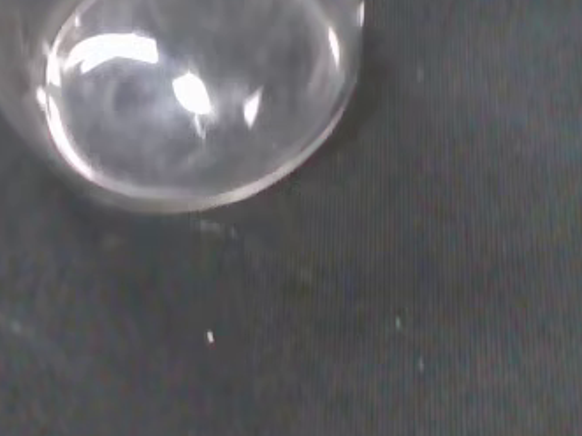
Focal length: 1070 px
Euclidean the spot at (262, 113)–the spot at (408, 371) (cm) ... 4.6
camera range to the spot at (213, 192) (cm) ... 17.5
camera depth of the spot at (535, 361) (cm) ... 15.9
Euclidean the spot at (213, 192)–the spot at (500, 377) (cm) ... 5.3
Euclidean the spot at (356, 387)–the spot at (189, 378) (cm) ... 2.5
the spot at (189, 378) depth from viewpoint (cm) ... 16.2
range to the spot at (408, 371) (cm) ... 16.0
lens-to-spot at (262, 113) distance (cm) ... 17.1
